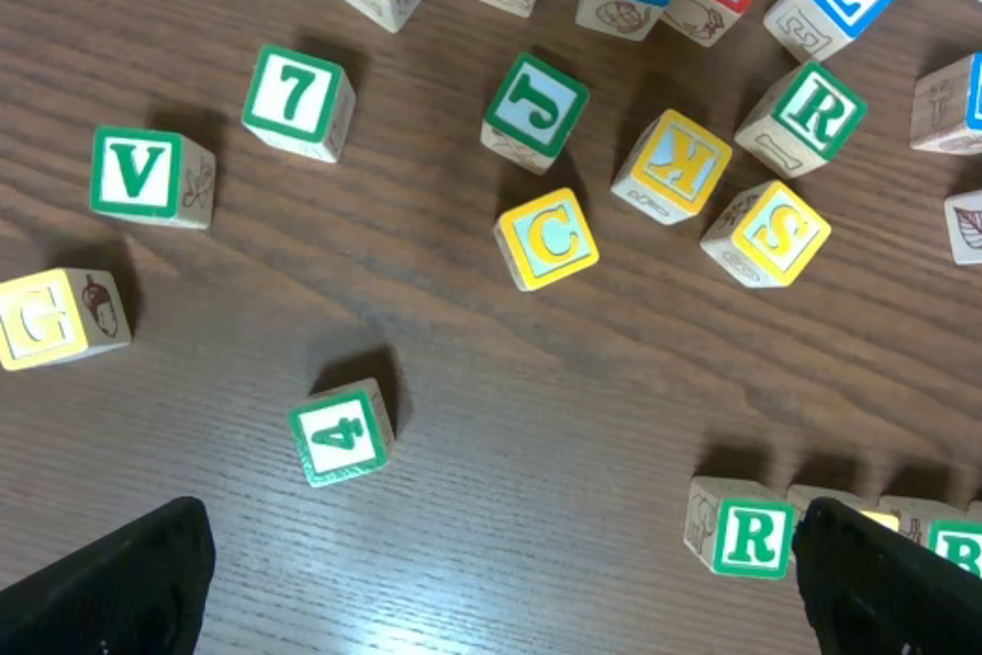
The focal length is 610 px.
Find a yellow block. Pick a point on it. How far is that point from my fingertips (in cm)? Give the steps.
Where the fingertips would meet: at (492, 534), depth: about 9.5 cm
Yellow block: at (783, 232), depth: about 22.9 cm
Ahead = object depth - fingertip depth = 22.9 - 9.5 = 13.4 cm
Right of the fingertips: about 10.9 cm
Down from the fingertips: about -6.7 cm
Total distance = sqrt(ahead^2 + right^2 + down^2) = sqrt(13.4^2 + 10.9^2 + (-6.7)^2) = 18.5 cm
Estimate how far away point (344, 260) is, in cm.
24.8
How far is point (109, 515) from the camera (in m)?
0.245
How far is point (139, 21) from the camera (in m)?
0.240
